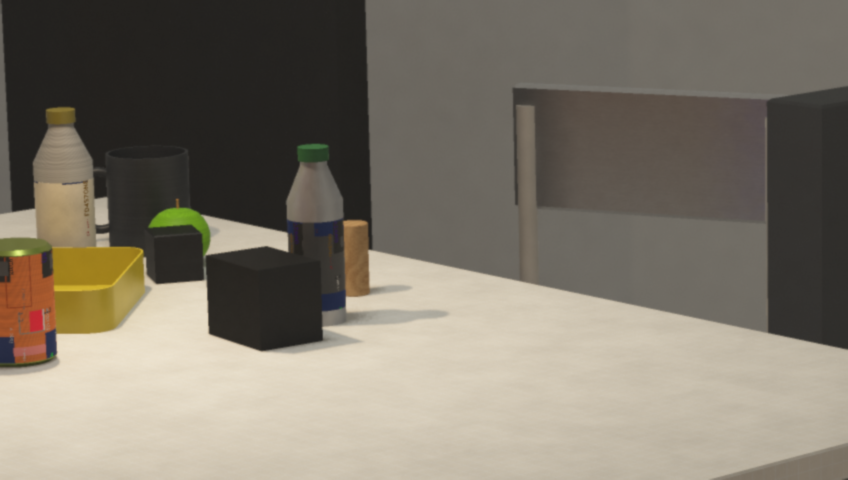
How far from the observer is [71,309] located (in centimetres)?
308.6

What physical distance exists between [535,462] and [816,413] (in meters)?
0.279

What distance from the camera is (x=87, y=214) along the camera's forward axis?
332.3cm

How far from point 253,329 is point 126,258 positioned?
335 millimetres

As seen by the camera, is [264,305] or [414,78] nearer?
[264,305]

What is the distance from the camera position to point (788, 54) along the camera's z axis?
643.1 centimetres

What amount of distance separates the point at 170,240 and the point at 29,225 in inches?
15.81

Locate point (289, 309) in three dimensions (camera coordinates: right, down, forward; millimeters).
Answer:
(-127, 65, 3005)

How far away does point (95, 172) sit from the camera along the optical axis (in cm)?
347.2

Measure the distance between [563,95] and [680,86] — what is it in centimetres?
203.6

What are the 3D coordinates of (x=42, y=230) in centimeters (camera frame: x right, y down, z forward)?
(-39.7, -1.0, 332.3)

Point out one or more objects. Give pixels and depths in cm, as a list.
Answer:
- bottle (64,185): 330.5 cm
- cube (174,254): 331.3 cm

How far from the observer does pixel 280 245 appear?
3506 millimetres

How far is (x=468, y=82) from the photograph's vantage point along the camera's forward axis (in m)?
6.771

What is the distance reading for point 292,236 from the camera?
308.8cm

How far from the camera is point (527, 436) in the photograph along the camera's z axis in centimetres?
265.9

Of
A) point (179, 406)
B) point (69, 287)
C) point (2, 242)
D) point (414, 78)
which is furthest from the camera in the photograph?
point (414, 78)

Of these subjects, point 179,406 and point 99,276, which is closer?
point 179,406
